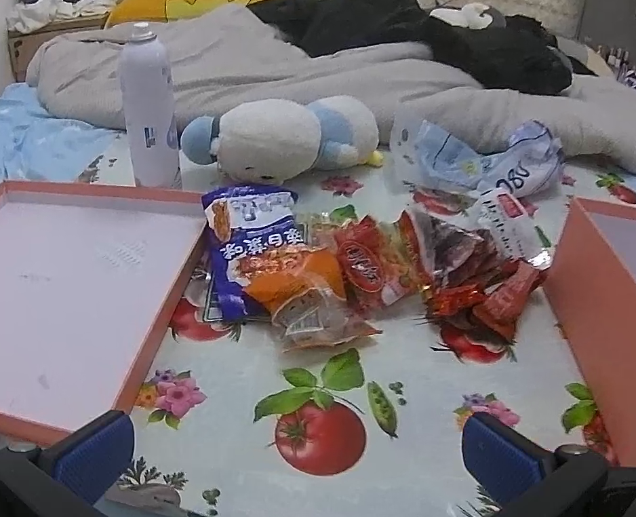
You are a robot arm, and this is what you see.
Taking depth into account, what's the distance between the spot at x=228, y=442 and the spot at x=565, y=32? Close to 216.9 centimeters.
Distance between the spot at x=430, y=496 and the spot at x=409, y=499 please Looks like 1.6 centimeters.
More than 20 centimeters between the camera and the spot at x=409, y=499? Yes.
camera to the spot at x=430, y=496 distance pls It's about 32.4 centimeters away.
